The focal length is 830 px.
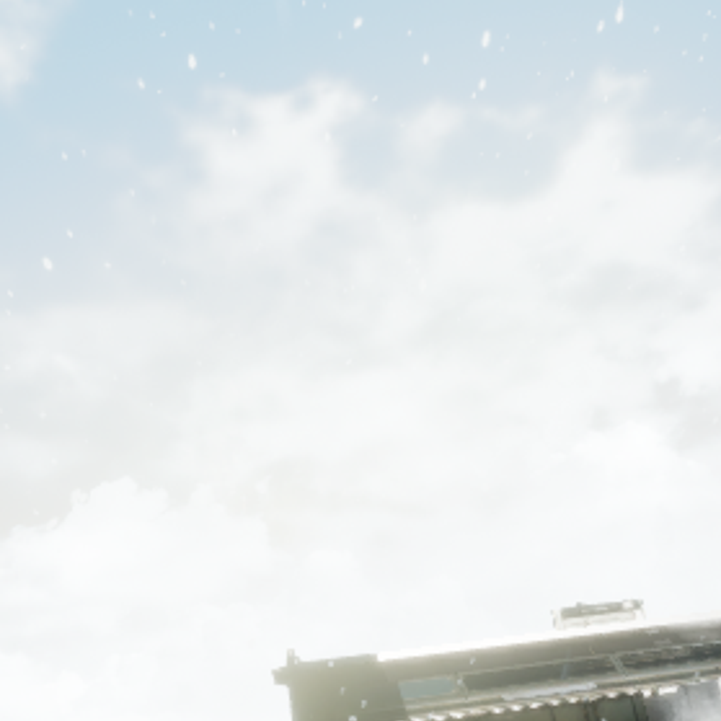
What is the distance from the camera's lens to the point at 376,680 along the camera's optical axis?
18326 millimetres

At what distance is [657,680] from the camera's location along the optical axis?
17.1 metres

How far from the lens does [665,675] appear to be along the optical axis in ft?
56.7

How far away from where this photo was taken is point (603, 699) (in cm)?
1645

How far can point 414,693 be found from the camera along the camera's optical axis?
668 inches

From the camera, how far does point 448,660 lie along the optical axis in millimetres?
19079

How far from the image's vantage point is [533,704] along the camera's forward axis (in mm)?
16284

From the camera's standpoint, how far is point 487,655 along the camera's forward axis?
19223 mm

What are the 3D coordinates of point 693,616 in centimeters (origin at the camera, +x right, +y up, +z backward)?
(856, -681, -2060)

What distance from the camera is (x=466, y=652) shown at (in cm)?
1940
